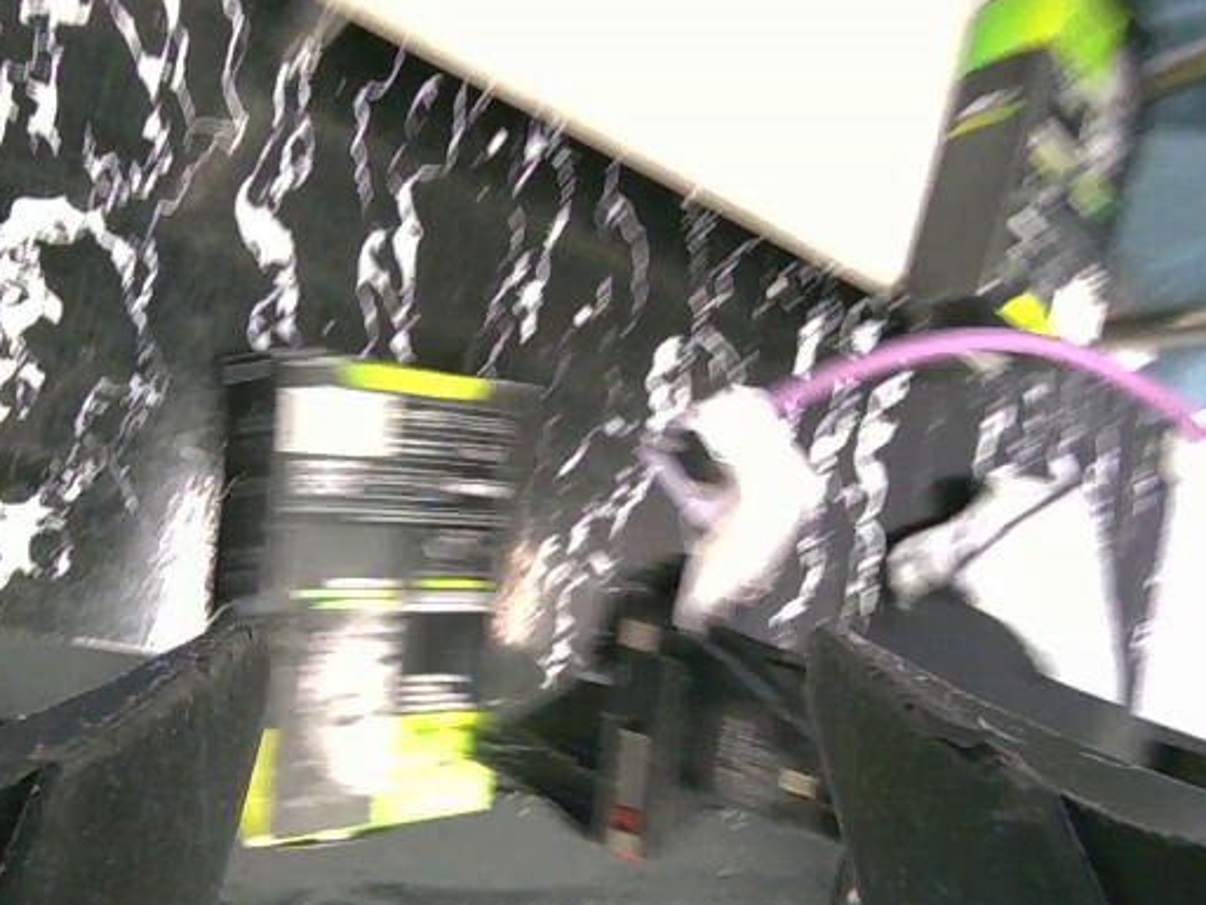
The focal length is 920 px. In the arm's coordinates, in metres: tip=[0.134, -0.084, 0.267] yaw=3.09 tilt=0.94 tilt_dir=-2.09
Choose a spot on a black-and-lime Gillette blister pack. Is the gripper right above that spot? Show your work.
Black-and-lime Gillette blister pack: pixel (377, 476)
Where the gripper would land: (229, 546)
Error right in the picture ~ 0.048 m
Error up in the picture ~ 0.027 m
Picture right, in the arm's axes = (cos(yaw), sin(yaw)) = (cos(3.09), sin(3.09)) = (-0.999, 0.052)
Picture up, in the arm's axes = (-sin(yaw), cos(yaw)) = (-0.052, -0.999)
Move = error right * picture right + error up * picture up = 0.048 * (-0.999, 0.052) + 0.027 * (-0.052, -0.999) = (-0.049, -0.024) m
Goal = tip + move = (0.134, -0.084) + (-0.049, -0.024) = (0.085, -0.108) m
Length of the move = sqrt((-0.049)**2 + (-0.024)**2) = 0.055 m
Lined up (within 0.02 m)? 0.055 >= 0.02, so no
